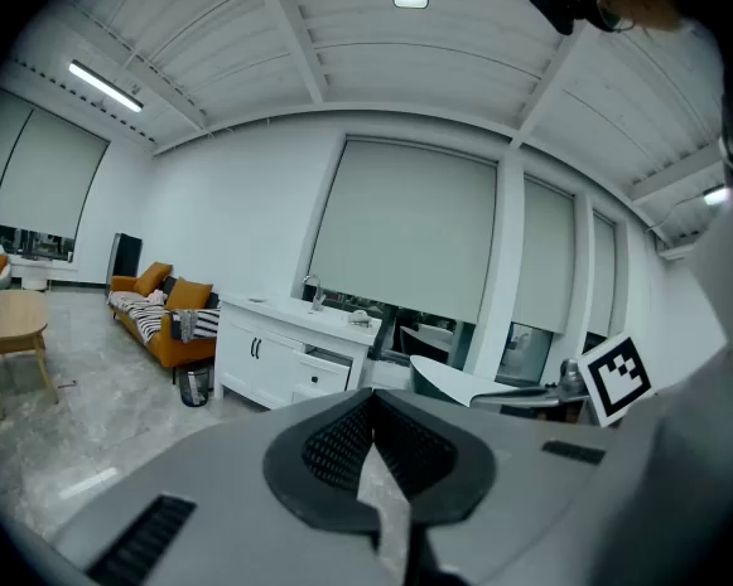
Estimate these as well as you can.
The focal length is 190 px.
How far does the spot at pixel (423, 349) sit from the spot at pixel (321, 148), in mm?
2342 millimeters
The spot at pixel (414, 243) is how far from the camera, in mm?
1602 millimeters
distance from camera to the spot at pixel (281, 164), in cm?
164.0 centimeters
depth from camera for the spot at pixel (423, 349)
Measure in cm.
198.4 centimeters
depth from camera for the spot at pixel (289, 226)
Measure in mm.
1576 millimeters
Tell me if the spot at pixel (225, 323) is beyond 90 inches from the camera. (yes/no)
no
